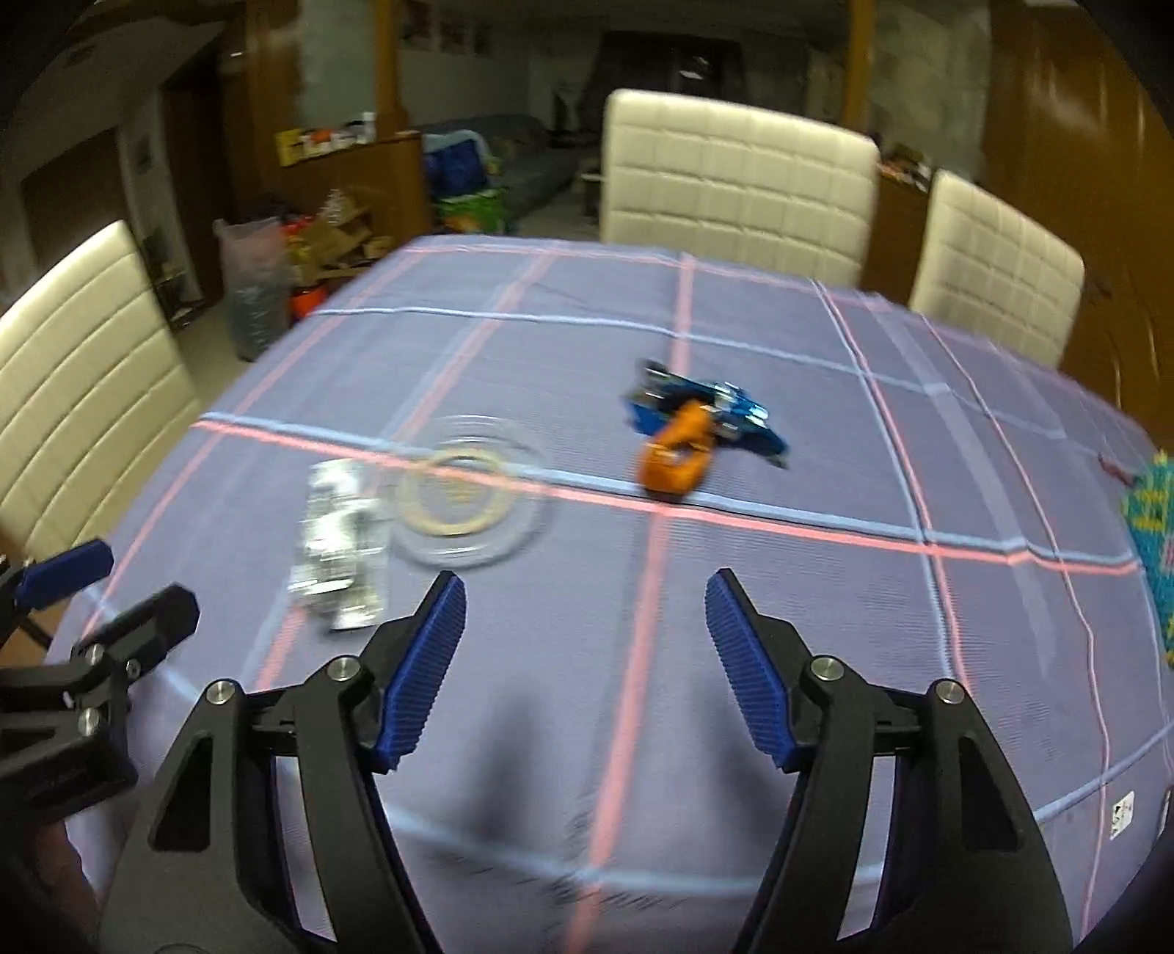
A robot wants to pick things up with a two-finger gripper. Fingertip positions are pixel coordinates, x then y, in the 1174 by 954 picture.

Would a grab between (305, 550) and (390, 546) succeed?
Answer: Yes

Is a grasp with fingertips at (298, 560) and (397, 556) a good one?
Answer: Yes

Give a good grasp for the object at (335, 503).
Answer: [[324, 629], [354, 482]]

